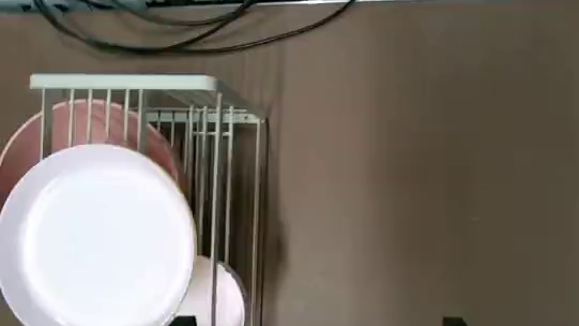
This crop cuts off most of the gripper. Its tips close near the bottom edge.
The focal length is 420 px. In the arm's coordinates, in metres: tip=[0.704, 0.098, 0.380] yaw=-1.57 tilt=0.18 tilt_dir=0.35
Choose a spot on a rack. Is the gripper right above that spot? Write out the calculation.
Rack: pixel (231, 209)
Going straight down, the gripper lands at: (362, 242)
Offset right in the picture ≈ -0.170 m
Offset up in the picture ≈ 0.043 m
Picture right, in the arm's axes = (cos(yaw), sin(yaw)) = (cos(-1.57), sin(-1.57)) = (0.001, -1.000)
Picture up, in the arm's axes = (-sin(yaw), cos(yaw)) = (1.000, 0.001)
Move = offset right * picture right + offset up * picture up = -0.170 * (0.001, -1.000) + 0.043 * (1.000, 0.001) = (0.043, 0.170) m
New position = tip + move = (0.704, 0.098) + (0.043, 0.170) = (0.747, 0.268) m
Distance to move = sqrt(0.043^2 + 0.170^2) = 0.175 m
Lined up (within 0.02 m)? 0.175 >= 0.02, so no
